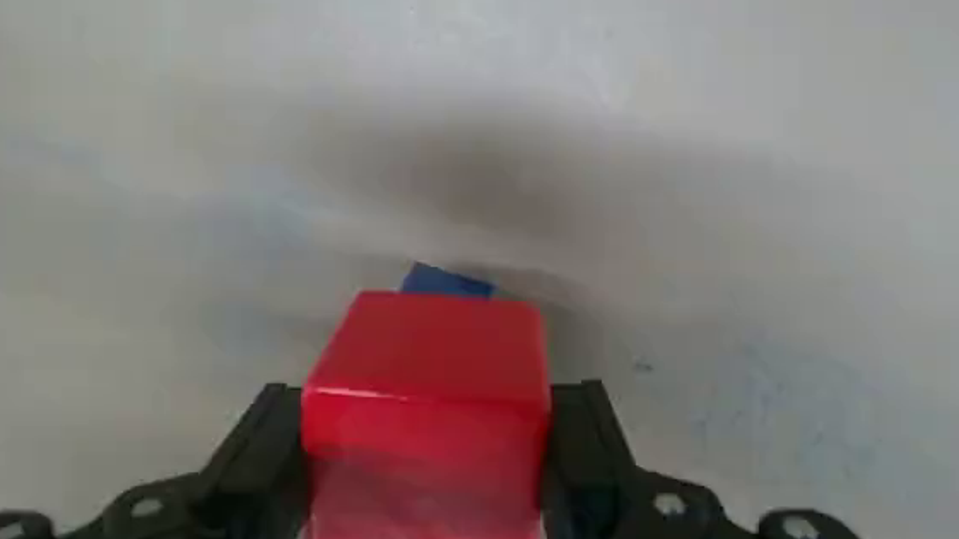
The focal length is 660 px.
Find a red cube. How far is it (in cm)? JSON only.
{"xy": [424, 401], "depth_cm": 11.7}
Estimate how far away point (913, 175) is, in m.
0.235
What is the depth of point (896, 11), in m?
0.227
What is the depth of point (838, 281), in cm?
24.2
